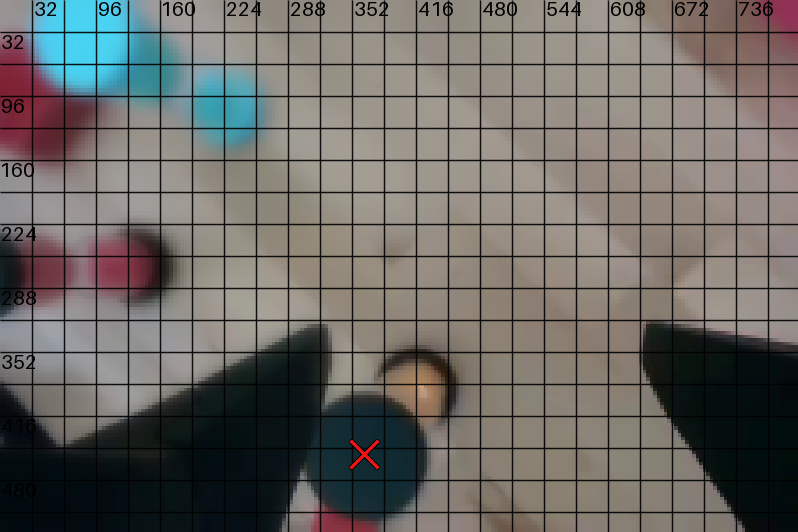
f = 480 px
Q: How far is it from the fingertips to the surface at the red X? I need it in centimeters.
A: The surface at the red X is 8.6cm away.
